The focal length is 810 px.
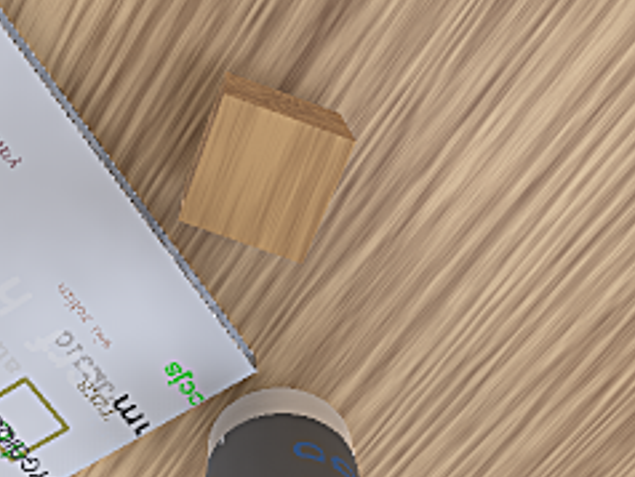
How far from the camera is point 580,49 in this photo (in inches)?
9.07

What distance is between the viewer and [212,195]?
0.199 m

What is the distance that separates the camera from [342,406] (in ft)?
0.862

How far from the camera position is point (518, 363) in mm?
263

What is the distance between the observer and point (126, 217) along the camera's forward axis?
8.82 inches

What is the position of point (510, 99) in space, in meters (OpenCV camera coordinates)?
(0.051, -0.037, 0.233)

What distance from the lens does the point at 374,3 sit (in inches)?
8.68

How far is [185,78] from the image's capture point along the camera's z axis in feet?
0.728

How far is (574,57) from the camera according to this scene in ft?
0.758
